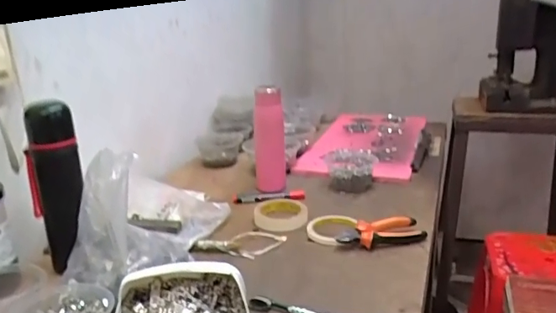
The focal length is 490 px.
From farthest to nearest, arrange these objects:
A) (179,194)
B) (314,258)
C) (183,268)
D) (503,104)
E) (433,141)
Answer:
(503,104) → (433,141) → (179,194) → (314,258) → (183,268)

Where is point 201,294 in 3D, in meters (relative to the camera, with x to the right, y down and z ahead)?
(-0.089, 0.161, 0.572)

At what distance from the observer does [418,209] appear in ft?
3.234

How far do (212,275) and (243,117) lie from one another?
76.3 centimetres

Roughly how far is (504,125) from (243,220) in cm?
113.9

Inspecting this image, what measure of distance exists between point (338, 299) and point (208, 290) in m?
0.174

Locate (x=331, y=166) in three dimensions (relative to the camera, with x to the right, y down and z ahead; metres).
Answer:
(0.124, 0.022, 1.134)

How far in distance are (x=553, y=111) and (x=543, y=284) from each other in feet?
3.373

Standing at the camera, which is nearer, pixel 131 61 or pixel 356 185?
pixel 356 185

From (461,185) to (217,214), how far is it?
1220 millimetres

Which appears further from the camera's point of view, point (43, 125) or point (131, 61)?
point (131, 61)

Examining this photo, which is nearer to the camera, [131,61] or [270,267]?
[270,267]

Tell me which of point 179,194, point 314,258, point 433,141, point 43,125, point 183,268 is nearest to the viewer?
point 183,268

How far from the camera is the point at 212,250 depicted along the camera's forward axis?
0.786 metres

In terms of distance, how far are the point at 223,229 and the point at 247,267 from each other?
14.8cm

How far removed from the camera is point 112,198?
0.648m

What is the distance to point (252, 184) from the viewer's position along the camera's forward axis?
112.8 centimetres

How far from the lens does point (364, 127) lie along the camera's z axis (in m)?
1.534

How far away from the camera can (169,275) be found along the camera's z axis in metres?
0.589

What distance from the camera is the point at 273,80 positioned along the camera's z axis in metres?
1.849

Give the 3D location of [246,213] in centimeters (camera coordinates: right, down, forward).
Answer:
(-5.8, 10.5, 90.7)

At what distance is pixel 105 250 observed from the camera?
0.683 m

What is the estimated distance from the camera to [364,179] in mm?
1048
